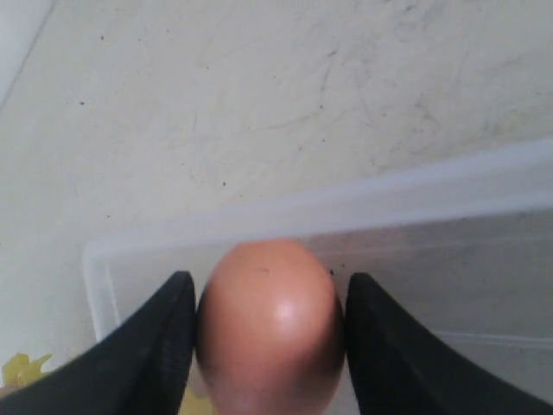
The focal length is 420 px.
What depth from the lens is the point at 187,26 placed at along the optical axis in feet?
0.554

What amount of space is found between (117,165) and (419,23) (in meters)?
0.164

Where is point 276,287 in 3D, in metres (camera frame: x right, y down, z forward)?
(0.000, 0.024, 0.104)

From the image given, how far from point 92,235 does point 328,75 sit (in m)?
0.182

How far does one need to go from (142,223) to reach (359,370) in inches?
5.41

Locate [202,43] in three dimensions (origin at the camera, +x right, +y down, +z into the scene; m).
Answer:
(-0.028, -0.056, 0.164)

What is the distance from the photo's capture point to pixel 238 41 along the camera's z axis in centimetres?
15.1

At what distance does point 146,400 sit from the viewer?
0.077 meters

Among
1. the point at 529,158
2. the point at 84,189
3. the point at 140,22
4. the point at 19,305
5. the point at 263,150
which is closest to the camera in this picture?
the point at 529,158

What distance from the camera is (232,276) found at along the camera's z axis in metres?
0.109

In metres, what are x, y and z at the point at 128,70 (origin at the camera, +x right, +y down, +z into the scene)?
(-0.069, -0.056, 0.201)

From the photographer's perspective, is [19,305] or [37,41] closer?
[37,41]

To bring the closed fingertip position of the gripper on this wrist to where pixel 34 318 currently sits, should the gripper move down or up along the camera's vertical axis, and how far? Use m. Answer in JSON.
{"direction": "down", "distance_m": 0.069}

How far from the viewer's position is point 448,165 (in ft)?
0.344

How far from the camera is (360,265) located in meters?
0.126

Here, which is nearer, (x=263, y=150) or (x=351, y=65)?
(x=351, y=65)

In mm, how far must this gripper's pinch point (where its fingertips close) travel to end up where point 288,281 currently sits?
18

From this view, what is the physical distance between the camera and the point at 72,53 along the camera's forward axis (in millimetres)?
238

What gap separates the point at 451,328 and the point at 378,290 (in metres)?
0.023

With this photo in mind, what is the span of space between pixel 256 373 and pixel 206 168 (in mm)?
90

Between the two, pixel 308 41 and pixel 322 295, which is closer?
pixel 322 295

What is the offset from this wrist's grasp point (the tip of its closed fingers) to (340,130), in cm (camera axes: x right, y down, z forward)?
(2.0, -4.9, 0.5)

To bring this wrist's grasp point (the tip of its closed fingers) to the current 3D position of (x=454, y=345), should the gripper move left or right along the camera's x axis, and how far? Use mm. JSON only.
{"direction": "right", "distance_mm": 46}

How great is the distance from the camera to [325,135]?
0.424 ft

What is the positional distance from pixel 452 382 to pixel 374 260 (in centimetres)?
5.5

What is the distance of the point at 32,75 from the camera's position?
281mm

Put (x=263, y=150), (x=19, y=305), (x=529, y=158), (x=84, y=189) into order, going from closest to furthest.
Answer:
1. (x=529, y=158)
2. (x=263, y=150)
3. (x=84, y=189)
4. (x=19, y=305)
